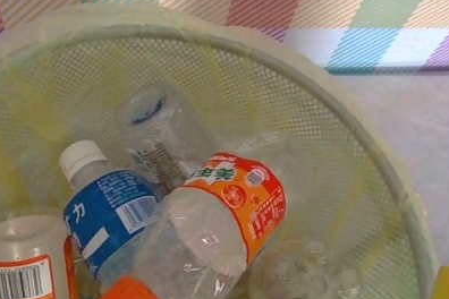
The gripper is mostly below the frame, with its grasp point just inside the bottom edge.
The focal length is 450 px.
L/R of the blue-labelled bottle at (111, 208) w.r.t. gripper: left
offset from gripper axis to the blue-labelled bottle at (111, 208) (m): 0.056 to the left; 0.093 down
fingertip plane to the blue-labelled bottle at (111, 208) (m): 0.151
